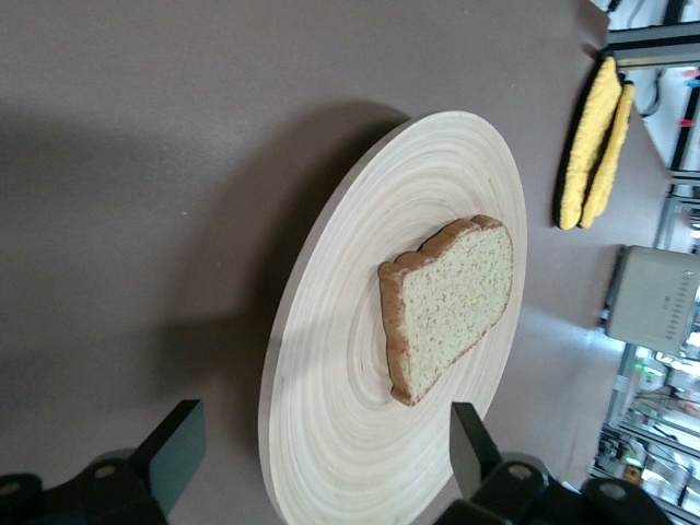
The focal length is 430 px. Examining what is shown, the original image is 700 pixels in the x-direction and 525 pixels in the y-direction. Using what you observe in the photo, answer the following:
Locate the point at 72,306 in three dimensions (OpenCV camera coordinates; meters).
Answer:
(-0.109, 0.015, 0.164)

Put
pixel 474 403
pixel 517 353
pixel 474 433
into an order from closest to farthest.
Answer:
pixel 474 433 → pixel 474 403 → pixel 517 353

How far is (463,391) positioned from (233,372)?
0.250m

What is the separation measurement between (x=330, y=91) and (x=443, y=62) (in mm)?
123

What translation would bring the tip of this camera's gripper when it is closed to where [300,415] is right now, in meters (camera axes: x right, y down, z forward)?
(-0.020, 0.021, 0.075)

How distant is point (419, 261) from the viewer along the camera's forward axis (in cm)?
29.0

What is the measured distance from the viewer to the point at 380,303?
29.3 centimetres

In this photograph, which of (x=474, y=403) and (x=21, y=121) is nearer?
(x=21, y=121)

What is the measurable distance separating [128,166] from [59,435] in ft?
0.368

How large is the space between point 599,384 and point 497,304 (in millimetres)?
1237

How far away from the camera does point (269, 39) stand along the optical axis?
20.2 cm

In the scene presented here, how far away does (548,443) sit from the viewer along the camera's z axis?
927mm

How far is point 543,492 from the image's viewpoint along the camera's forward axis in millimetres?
99

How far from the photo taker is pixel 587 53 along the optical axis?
1.782ft

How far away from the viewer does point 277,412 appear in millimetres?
203

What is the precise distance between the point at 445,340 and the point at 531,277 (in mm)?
299

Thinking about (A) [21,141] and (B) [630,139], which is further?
(B) [630,139]

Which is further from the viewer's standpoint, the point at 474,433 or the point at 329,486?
the point at 329,486

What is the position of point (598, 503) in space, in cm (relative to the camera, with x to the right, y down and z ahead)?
(5.3, 5.2, 9.2)

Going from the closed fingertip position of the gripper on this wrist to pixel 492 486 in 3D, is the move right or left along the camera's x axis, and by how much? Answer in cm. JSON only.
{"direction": "right", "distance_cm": 4.3}

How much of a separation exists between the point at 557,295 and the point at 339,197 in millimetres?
618

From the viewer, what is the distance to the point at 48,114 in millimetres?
145

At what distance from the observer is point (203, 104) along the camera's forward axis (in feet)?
0.607

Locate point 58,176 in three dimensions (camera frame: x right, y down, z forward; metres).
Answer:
(-0.106, -0.033, 0.151)

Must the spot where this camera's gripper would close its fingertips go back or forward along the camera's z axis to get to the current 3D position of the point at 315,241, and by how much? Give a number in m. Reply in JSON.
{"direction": "forward", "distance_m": 0.029}

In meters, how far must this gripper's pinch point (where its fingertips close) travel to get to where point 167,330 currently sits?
0.088

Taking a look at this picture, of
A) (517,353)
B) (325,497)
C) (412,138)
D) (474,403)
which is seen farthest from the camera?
(517,353)
